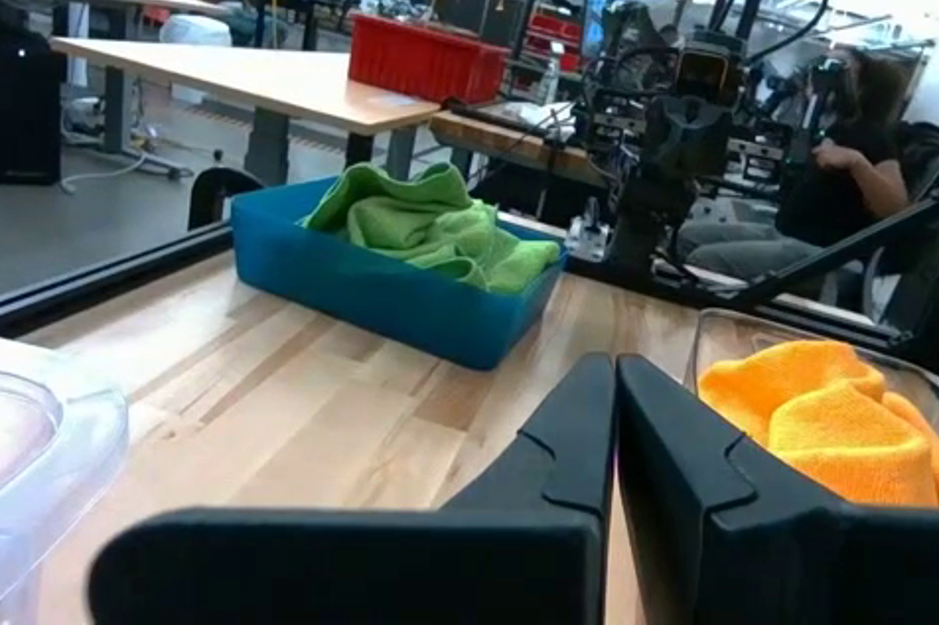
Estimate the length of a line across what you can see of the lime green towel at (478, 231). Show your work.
Actual size ~ 19.4 cm
Endpoints: (337, 182), (557, 259)
Size in pixels = sqrt((557 - 337)**2 + (259 - 182)**2) = 233 px
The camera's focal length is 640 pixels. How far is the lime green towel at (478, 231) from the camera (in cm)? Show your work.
Distance = focal length * actual size / size in pixels = 640 * 19.4 / 233 = 53.3 cm
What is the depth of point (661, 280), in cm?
77.3
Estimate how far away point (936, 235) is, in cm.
76.3
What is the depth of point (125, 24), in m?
3.123
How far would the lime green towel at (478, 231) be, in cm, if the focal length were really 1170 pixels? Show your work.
Distance = focal length * actual size / size in pixels = 1170 * 19.4 / 233 = 97.4 cm
